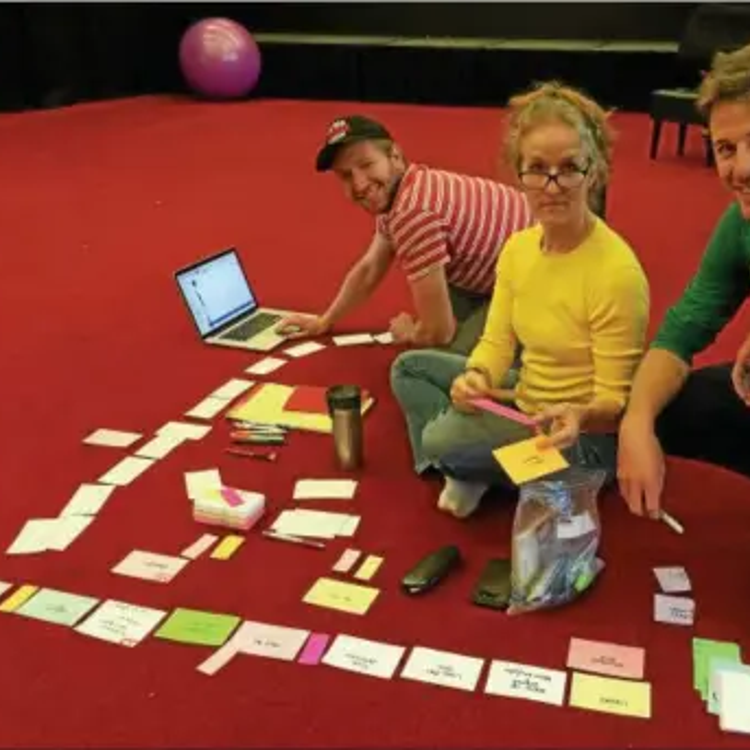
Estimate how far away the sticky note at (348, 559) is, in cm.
200.0
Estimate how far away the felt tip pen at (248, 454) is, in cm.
241.2
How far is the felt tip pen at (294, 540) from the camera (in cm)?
206.4
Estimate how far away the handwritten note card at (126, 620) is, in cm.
180.3
